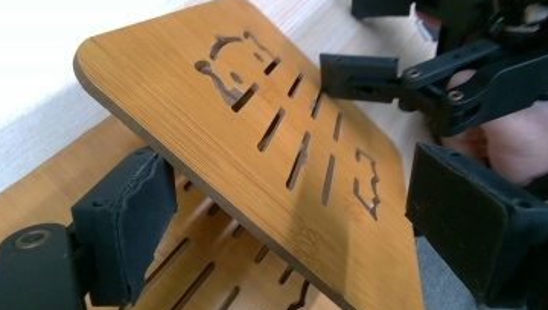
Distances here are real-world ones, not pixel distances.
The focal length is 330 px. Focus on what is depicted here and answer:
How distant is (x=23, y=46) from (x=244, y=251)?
13.0cm

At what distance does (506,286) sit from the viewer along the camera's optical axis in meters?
0.069

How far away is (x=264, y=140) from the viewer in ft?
0.412

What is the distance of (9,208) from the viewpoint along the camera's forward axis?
0.113m

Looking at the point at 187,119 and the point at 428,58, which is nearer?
the point at 187,119

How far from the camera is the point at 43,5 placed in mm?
143

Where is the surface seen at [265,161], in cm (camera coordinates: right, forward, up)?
(-0.3, 11.8, -0.2)

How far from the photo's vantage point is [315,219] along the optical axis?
12.0cm

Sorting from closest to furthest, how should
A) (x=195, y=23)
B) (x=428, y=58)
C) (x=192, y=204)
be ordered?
(x=195, y=23)
(x=192, y=204)
(x=428, y=58)

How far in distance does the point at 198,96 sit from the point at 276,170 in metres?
0.040

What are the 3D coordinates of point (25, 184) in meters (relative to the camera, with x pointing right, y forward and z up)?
(-0.090, 0.116, -0.011)

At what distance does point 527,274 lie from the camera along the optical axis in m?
0.068

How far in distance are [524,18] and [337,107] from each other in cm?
9.5

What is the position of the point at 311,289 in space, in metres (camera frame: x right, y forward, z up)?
(0.018, 0.161, -0.065)

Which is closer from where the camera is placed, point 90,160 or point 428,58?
point 90,160

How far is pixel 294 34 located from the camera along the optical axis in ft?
0.693

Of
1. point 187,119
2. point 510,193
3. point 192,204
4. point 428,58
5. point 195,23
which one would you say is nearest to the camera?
point 510,193

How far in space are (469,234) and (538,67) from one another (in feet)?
0.377

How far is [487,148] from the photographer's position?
0.654ft

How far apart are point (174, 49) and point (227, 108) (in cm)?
2.4

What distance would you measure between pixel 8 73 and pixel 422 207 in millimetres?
162

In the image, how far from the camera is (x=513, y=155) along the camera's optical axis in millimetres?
190

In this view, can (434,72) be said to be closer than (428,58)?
Yes
